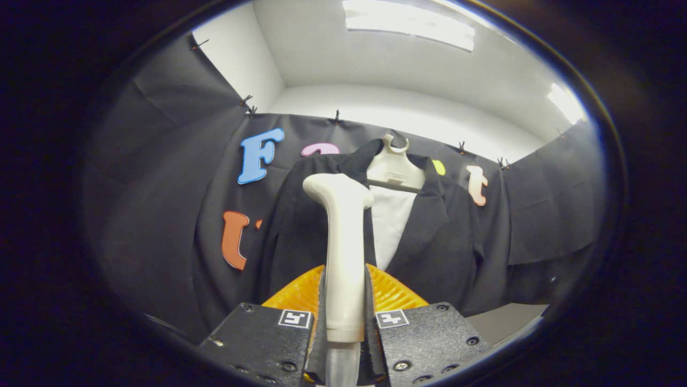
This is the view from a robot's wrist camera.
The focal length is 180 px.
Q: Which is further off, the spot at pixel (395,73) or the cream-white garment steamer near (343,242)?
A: spot at pixel (395,73)
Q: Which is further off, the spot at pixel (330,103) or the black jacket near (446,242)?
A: spot at pixel (330,103)
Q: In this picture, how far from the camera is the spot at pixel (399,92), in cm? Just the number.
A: 129.8
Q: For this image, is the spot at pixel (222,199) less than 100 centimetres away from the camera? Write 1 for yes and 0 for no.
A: 1
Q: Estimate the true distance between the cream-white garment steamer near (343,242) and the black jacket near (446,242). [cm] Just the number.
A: 22.5
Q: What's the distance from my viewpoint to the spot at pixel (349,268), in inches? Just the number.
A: 4.5
